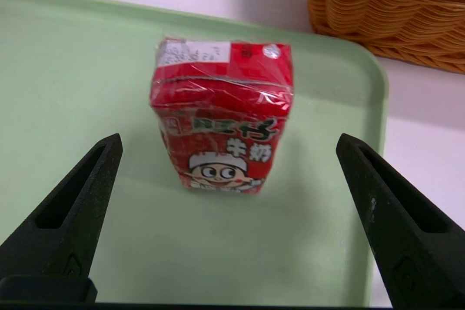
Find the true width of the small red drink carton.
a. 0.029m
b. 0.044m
b. 0.044m
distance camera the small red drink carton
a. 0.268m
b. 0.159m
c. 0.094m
c. 0.094m
